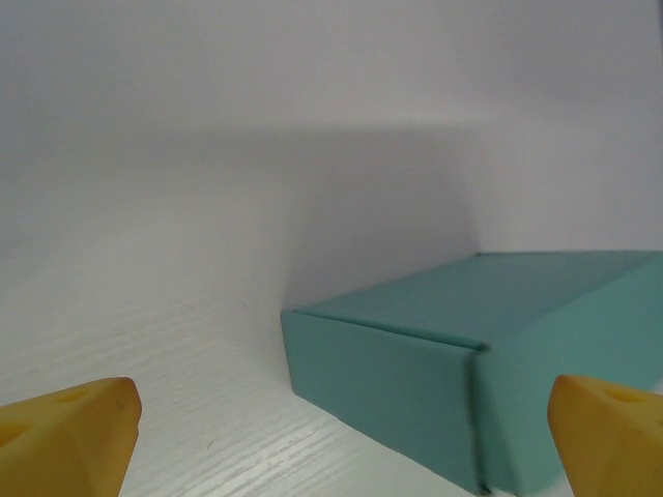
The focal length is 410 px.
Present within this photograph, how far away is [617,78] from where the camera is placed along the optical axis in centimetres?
41.5

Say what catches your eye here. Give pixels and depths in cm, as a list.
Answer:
- paper box (487, 351): 10.3 cm

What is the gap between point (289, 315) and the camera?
18.1 centimetres

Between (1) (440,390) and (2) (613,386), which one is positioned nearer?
(2) (613,386)

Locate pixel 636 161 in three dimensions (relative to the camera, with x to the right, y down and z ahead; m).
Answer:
(0.336, -0.095, 0.438)

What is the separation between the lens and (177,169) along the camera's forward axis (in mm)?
163

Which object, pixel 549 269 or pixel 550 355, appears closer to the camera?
pixel 550 355

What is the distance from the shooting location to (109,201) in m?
0.15

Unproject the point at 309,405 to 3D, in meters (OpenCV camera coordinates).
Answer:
(-0.009, 0.075, 0.195)

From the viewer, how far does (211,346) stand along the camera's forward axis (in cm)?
16.9

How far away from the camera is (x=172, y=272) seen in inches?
6.33

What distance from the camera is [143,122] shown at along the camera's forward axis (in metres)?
0.16

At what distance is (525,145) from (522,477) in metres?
0.27

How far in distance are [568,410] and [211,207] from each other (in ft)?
0.46

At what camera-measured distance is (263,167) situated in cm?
18.5

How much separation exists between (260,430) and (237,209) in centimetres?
9.8

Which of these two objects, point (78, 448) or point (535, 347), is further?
point (535, 347)

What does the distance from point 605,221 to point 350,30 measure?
323 millimetres
